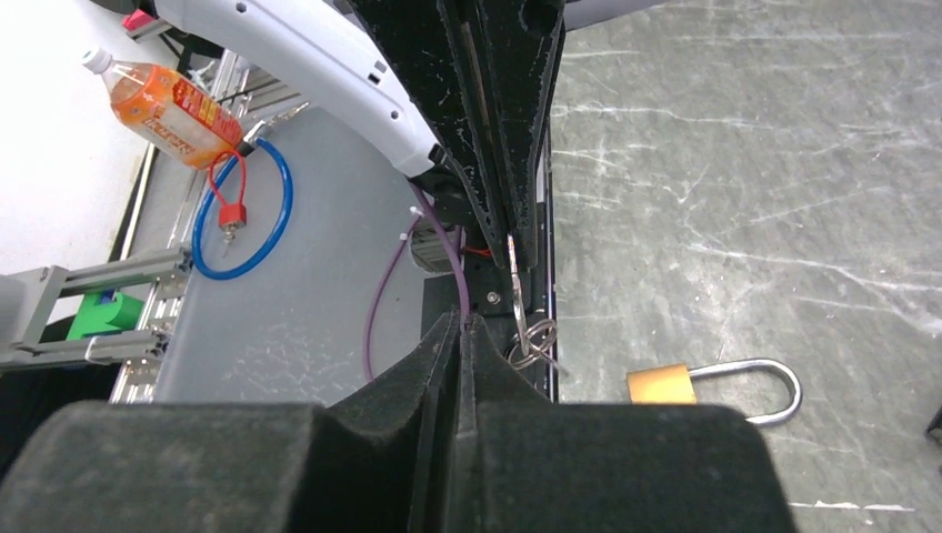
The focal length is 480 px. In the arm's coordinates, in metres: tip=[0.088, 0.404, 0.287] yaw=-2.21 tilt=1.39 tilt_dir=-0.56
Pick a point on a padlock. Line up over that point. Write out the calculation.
Padlock: pixel (659, 385)
Going straight down, the gripper lands at: (610, 446)
Offset right in the picture: about 0.044 m
Offset up in the picture: about 0.039 m
Picture right, in the arm's axes = (cos(yaw), sin(yaw)) = (cos(-2.21), sin(-2.21)) = (-0.597, -0.803)
Picture up, in the arm's axes = (-sin(yaw), cos(yaw)) = (0.803, -0.597)
Move = offset right * picture right + offset up * picture up = 0.044 * (-0.597, -0.803) + 0.039 * (0.803, -0.597) = (0.005, -0.059) m
Target = tip + move = (0.088, 0.404) + (0.005, -0.059) = (0.093, 0.345) m
Distance to move = sqrt(0.005^2 + (-0.059)^2) = 0.059 m
Lined up to begin with (within 0.02 m)? 0.059 >= 0.02, so no
